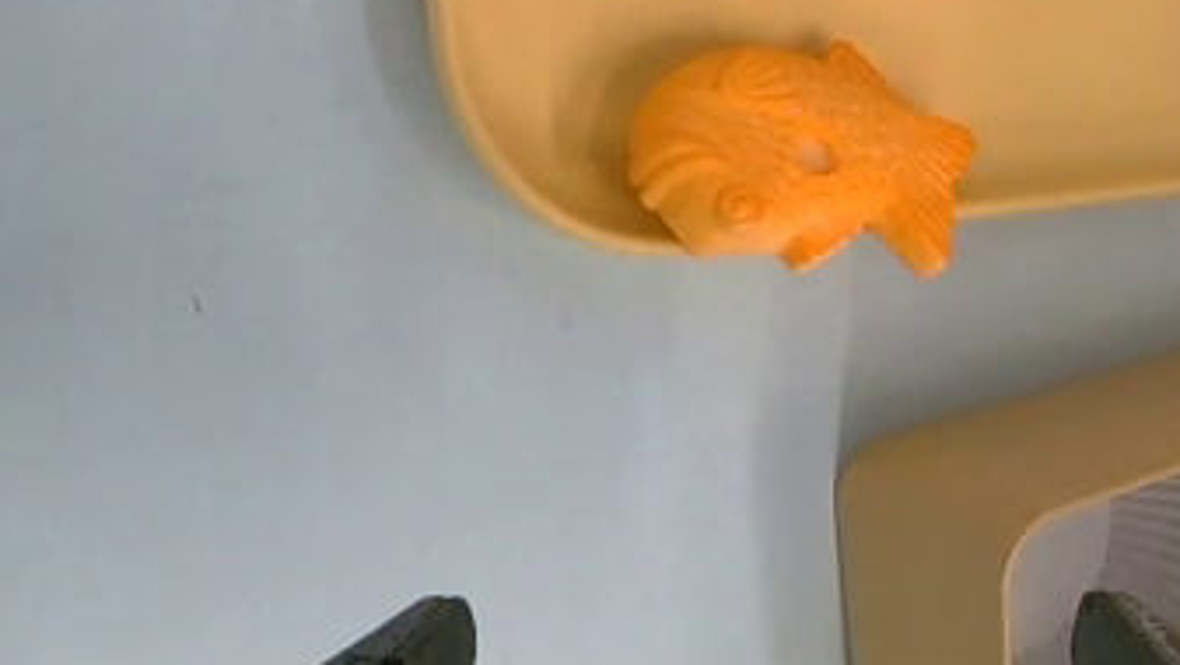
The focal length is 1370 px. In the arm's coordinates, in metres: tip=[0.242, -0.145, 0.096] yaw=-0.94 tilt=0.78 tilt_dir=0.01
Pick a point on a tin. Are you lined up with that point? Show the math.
Tin: at (933, 663)
Where the gripper would land, going straight down: (506, 445)
Gap right in the image ≈ 0.066 m
Gap up in the image ≈ -0.043 m
Image right, in the arm's axes = (cos(yaw), sin(yaw)) = (cos(-0.94), sin(-0.94)) = (0.590, -0.808)
Image up, in the arm's axes = (-sin(yaw), cos(yaw)) = (0.808, 0.590)
Move = gap right × image right + gap up × image up = 0.066 × (0.590, -0.808) + (-0.043) × (0.808, 0.590) = (0.004, -0.079) m
Goal = tip + move = (0.242, -0.145) + (0.004, -0.079) = (0.246, -0.224) m
Distance to move = √(0.004² + (-0.079)²) = 0.079 m
Lined up (within 0.02 m)? 0.079 ≥ 0.02, so no
